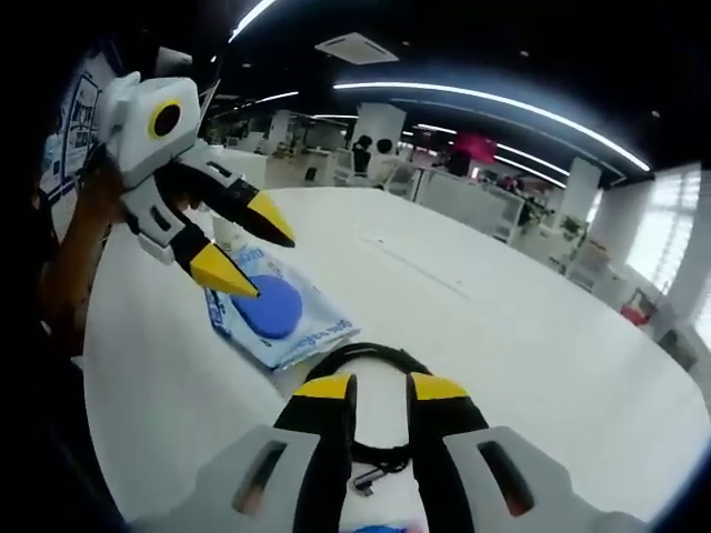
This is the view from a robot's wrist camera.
Prompt: Determine the distance from the white packet at (x=290, y=323) to the spot at pixel (x=327, y=393). Use m. Answer in a sentence.
Response: Taking depth into account, the white packet at (x=290, y=323) and the spot at pixel (x=327, y=393) are 0.17m apart.

Prompt: Is the gap between the camera and the white packet at (x=290, y=323) smaller than 0.3m? Return a boolean.
Response: True

Prompt: Which one is closer up, the spot at pixel (x=314, y=374) or the spot at pixel (x=240, y=92)? Answer in a sentence.
Response: The spot at pixel (x=314, y=374) and the spot at pixel (x=240, y=92) differ in depth, and the closer of them is the spot at pixel (x=314, y=374).

Prompt: Now find how far the spot at pixel (x=551, y=394) is from the spot at pixel (x=482, y=89). Use m. Answer in a sentence.
Response: In the real scene, the spot at pixel (x=482, y=89) and the spot at pixel (x=551, y=394) are separated by 4.12m, point to point.

Prompt: Which is further off, the spot at pixel (x=533, y=102) or the spot at pixel (x=551, y=394)? Answer in a sentence.
Response: Of the spot at pixel (x=533, y=102) and the spot at pixel (x=551, y=394), the more remote from the camera is the spot at pixel (x=533, y=102).

Prompt: Pick the nearer of the spot at pixel (x=327, y=393) and the spot at pixel (x=482, y=89). Answer in a sentence.
Response: Of the spot at pixel (x=482, y=89) and the spot at pixel (x=327, y=393), the one nearer the lens is the spot at pixel (x=327, y=393).

